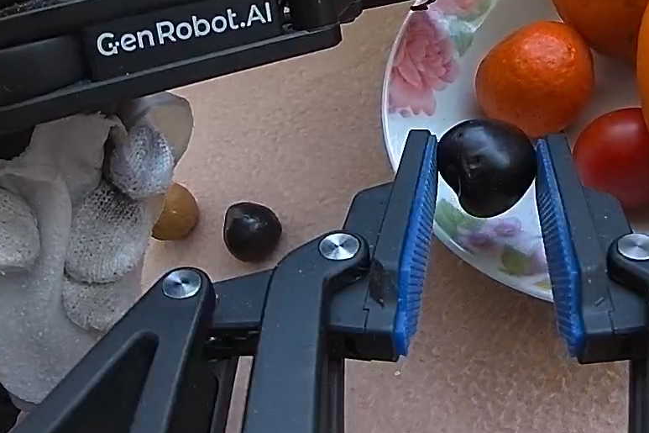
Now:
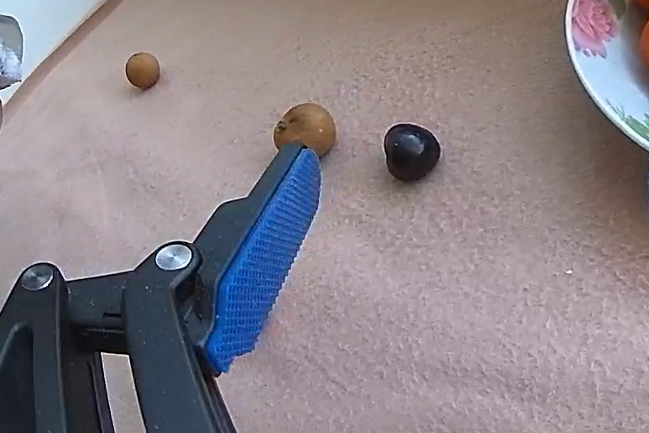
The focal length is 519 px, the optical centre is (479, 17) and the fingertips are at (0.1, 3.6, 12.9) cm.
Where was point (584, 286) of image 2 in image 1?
[413, 390]
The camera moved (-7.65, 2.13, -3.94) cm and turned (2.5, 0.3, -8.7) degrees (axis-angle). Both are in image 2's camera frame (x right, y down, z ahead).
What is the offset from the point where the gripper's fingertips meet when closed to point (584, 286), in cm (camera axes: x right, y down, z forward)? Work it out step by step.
In image 1: (413, 390)
Lens distortion: too large to triangulate
Estimated depth ≈ 16.4 cm
Right of the camera ≈ 3.7 cm
Down from the camera ≈ 9.5 cm
Offset = (right, down, depth) − fingertips = (3.7, 9.5, 16.4) − (0.1, 3.6, 12.9) = (3.6, 5.9, 3.5) cm
Would closing now pinch that exact spot? no
